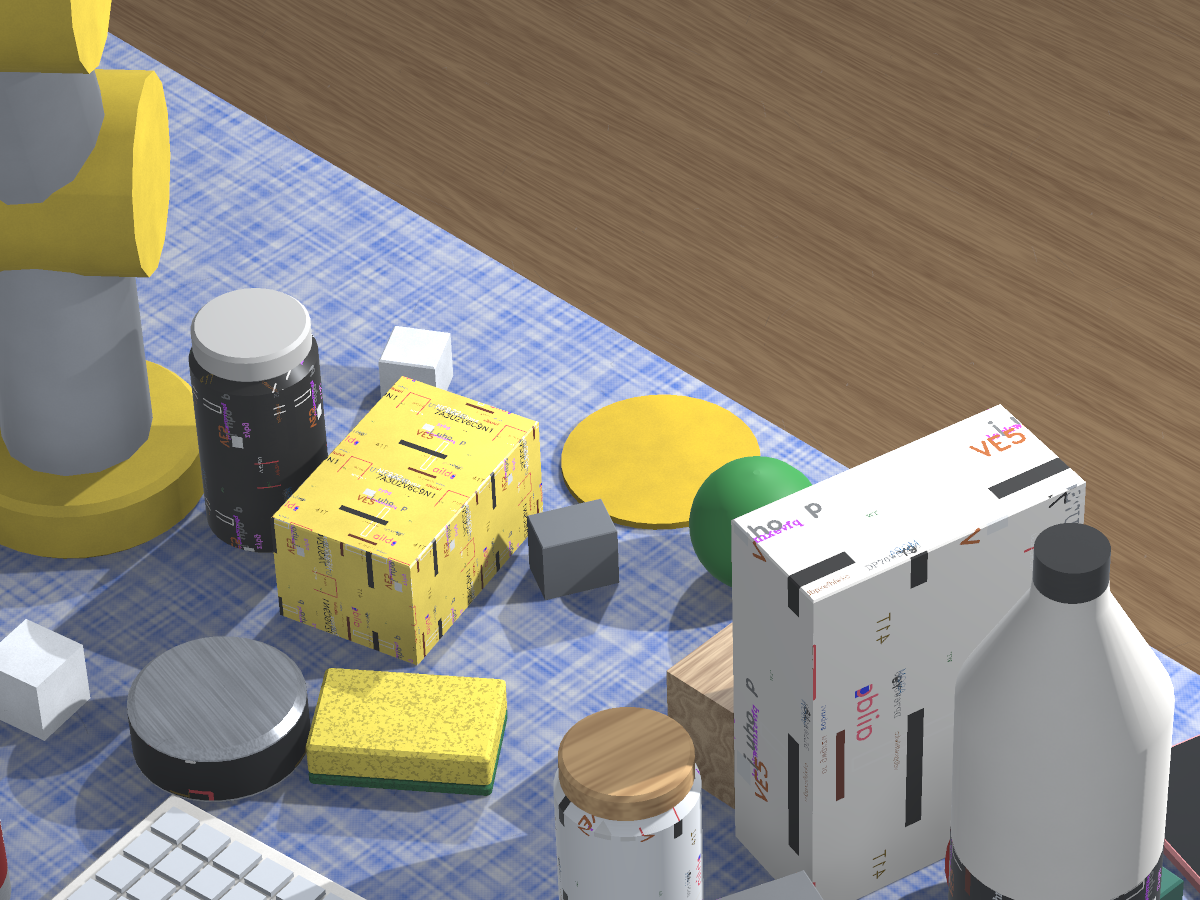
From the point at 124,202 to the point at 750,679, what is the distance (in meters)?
0.38

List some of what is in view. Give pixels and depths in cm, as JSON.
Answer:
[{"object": "bottle", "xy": [1061, 741], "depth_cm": 172.4}]

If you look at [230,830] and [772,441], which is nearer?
[230,830]

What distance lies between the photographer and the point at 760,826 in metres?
2.00

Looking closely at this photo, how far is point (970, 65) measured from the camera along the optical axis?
11.746 ft

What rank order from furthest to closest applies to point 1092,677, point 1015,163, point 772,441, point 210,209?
point 1015,163 > point 210,209 > point 772,441 > point 1092,677

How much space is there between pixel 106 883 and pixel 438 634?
227 millimetres

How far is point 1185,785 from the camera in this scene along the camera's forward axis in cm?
203.5

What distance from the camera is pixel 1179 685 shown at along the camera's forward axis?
209.8 centimetres

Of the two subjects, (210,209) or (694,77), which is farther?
(694,77)

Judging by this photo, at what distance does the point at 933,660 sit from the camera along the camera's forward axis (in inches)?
75.89

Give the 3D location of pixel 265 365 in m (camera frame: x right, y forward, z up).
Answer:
(-0.161, 2.110, 0.041)

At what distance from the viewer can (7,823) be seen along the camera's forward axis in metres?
2.05

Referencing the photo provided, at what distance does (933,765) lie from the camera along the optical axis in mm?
1970

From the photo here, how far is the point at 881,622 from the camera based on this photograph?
1893mm

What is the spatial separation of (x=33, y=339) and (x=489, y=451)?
0.23 meters

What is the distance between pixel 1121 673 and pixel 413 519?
0.49 metres

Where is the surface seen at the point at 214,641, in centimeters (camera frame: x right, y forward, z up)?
(-18.4, 209.0, -9.1)
